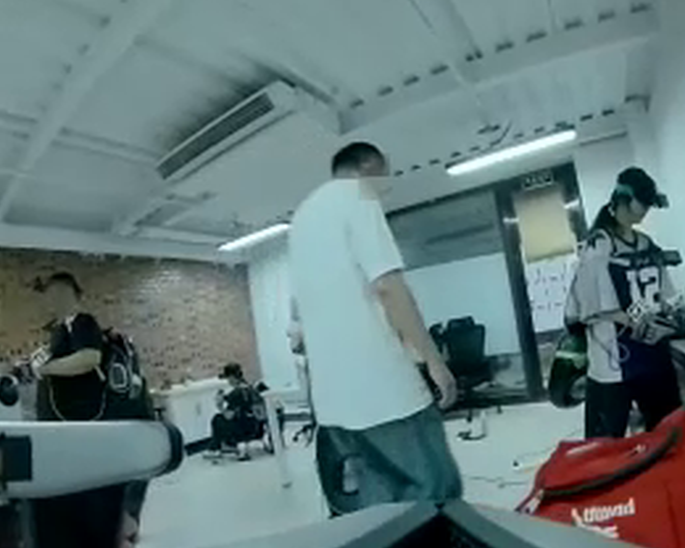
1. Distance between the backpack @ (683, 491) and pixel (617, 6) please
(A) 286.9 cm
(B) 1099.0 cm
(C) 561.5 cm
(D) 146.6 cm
A
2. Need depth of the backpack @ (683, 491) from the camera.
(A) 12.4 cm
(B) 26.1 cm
B
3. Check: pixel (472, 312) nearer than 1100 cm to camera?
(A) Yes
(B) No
A
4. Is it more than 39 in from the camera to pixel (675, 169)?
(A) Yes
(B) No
A
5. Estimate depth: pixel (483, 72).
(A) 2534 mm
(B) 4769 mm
A
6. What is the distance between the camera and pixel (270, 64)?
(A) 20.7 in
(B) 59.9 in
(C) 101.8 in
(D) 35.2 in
C
